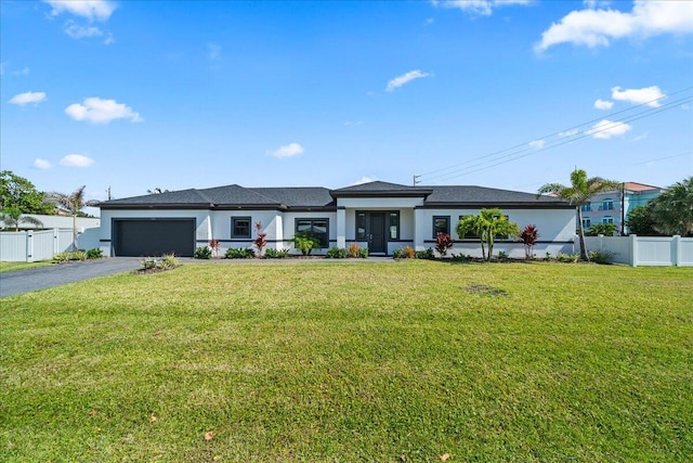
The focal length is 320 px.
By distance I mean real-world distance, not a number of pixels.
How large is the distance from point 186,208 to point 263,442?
1815cm

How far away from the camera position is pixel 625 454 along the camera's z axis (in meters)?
2.94

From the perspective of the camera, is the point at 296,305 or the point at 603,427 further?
the point at 296,305

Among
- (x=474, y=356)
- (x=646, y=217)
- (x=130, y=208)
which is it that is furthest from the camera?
(x=646, y=217)

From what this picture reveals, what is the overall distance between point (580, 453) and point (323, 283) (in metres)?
7.82

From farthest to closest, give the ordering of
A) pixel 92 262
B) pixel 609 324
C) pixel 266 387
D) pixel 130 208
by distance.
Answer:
pixel 130 208 > pixel 92 262 > pixel 609 324 > pixel 266 387

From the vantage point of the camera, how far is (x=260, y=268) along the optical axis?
45.0 ft

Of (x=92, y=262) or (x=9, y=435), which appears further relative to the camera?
(x=92, y=262)

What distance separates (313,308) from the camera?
290 inches

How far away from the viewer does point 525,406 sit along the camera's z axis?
365 cm

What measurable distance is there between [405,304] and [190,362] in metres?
4.75

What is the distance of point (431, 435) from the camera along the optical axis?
3.20 metres

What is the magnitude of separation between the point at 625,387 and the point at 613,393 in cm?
28

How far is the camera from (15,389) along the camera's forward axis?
3.98 meters

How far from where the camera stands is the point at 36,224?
28.8 metres

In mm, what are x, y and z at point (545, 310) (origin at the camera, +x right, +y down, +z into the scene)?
(4392, 1747, 7102)

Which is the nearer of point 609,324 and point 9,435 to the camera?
point 9,435

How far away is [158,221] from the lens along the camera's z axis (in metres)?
19.0

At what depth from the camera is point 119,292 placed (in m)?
8.98

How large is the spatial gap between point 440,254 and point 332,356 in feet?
48.0

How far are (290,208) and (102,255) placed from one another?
1108cm

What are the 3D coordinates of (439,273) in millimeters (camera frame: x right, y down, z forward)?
(3517, 1604, 12203)

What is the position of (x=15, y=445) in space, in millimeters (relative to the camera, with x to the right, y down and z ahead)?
(-3119, 2012, 3029)
